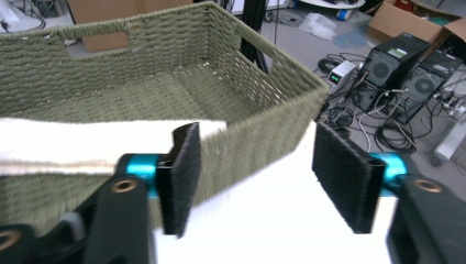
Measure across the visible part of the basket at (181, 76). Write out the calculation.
Real size ≈ 35.0 cm
Opposite edges: (43, 31), (295, 145)
Apparent size = √((295 - 43)² + (145 - 31)²) = 277 px
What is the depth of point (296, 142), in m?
0.329
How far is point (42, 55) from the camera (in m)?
0.307
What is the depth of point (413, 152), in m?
1.296
